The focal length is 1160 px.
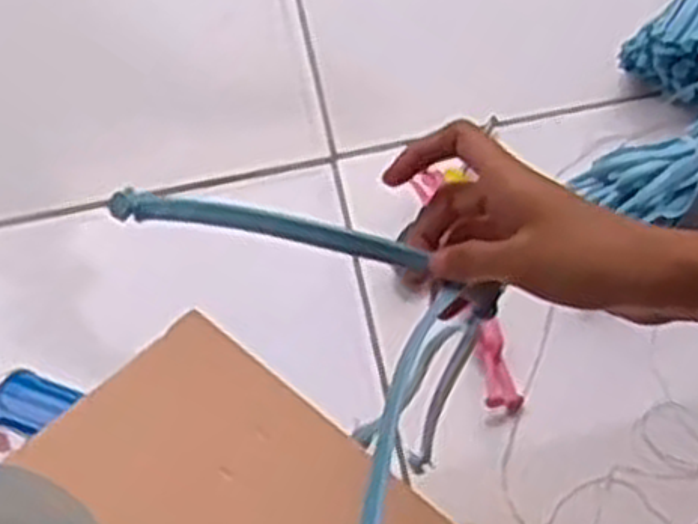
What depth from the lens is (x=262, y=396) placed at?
511 mm

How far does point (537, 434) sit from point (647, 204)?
0.568 ft

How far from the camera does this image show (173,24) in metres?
1.768

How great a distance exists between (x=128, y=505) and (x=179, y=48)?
1374 mm

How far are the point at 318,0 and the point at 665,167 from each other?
57.2cm

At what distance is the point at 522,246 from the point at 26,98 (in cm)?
142.8

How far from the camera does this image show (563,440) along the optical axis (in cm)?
74.3

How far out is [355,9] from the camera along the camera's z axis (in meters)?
1.252

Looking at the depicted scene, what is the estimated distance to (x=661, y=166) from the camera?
78.9 centimetres

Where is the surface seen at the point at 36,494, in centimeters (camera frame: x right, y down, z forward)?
(-12.0, 9.0, 48.1)

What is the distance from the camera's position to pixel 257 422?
0.507m

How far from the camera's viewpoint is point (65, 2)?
1.739 meters

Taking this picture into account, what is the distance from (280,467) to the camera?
0.499 meters

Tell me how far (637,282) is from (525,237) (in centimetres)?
4.8

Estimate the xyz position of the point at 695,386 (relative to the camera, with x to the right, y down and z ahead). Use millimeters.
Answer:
(228, 82, 742)

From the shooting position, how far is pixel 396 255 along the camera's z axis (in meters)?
0.509

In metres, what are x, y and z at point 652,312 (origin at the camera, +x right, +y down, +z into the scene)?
(0.124, 0.021, 0.465)
